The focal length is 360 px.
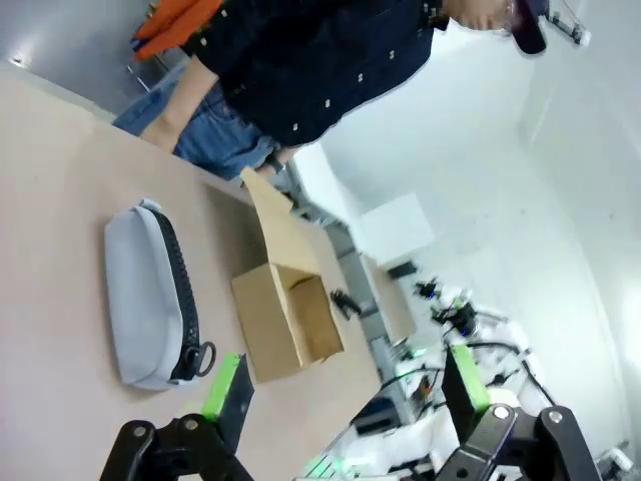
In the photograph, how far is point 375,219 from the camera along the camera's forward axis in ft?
7.94

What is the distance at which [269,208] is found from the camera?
69.2 cm

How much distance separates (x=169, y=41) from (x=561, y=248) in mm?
3574

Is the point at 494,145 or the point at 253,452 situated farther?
the point at 494,145

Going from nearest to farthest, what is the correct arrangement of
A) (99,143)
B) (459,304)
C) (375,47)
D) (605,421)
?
(99,143)
(375,47)
(459,304)
(605,421)

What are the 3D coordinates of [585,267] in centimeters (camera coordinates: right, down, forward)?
(252.4, 19.9, 282.6)

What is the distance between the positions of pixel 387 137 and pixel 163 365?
8.901ft

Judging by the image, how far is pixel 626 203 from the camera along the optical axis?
1.90 meters

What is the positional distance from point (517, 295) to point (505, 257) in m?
0.38

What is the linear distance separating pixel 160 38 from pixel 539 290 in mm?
3586

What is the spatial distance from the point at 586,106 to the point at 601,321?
2.05 m

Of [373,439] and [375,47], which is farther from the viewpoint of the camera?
[373,439]

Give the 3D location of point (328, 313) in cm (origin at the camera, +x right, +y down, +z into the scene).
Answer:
(1.5, 14.7, 78.9)

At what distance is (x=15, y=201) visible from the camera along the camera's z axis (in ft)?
0.93

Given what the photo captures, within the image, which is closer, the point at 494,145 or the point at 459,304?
the point at 459,304

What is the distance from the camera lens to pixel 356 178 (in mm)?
3099

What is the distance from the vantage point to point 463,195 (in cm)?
329.5

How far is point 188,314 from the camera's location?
36.0 cm

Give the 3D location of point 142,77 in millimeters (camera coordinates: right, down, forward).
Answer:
(-1103, -1041, 1892)

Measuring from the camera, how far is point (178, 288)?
36.1 centimetres

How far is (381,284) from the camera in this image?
2.28 metres

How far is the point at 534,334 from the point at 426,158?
6.387 feet

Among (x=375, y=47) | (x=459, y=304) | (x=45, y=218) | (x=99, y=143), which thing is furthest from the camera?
(x=459, y=304)
